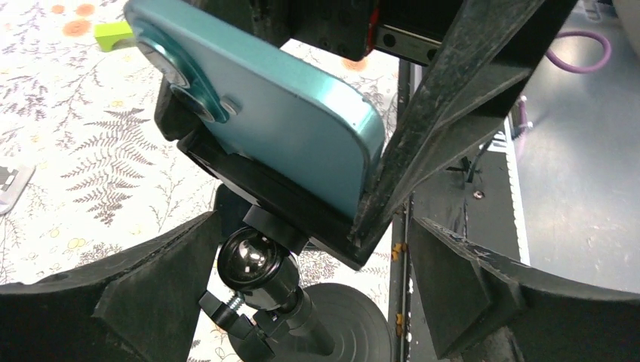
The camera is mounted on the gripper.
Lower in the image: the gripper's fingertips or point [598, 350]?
point [598, 350]

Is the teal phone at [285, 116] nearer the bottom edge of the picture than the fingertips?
no

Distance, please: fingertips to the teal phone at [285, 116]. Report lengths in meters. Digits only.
0.085

